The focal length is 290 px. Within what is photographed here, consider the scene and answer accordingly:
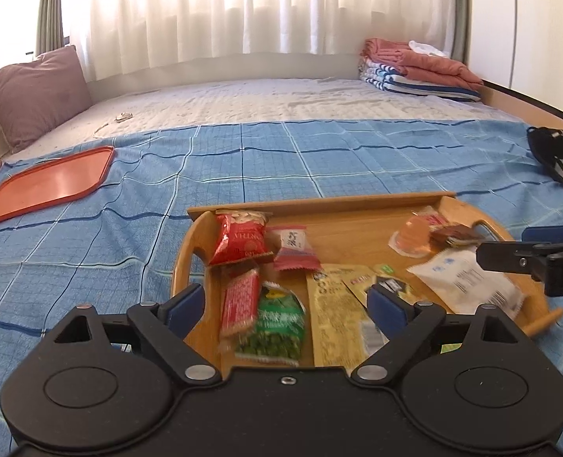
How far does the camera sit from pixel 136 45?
3.856 ft

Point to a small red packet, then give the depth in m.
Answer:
(241,303), 0.235 m

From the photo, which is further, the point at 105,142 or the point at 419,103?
the point at 419,103

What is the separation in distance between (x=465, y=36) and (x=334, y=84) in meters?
0.930

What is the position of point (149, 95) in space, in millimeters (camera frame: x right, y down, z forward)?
(-652, -645, 1226)

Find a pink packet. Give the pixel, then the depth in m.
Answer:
(294,246), 0.284 m

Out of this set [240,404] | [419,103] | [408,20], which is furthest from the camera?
[408,20]

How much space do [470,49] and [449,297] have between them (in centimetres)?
168.2

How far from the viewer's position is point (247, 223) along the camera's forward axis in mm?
295

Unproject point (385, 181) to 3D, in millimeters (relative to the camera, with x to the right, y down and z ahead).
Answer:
(170, -77, 456)

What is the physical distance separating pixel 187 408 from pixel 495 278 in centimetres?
28.4

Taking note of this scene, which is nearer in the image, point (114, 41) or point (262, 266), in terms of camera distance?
point (262, 266)

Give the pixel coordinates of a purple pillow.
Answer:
(35,95)

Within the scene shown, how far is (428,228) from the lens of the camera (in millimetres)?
299

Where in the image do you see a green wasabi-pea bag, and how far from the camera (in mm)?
[276, 323], 217 mm

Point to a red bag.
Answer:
(241, 238)

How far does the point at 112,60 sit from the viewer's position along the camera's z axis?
1.185m

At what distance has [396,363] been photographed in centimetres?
6.3

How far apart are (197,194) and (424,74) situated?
1.205 metres

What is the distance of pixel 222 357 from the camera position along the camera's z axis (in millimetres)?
210

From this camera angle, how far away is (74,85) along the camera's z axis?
1076 millimetres

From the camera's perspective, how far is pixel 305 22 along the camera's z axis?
4.015ft

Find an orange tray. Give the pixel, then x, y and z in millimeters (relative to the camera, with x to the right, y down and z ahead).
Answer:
[48, 183], at (-502, -89, 479)
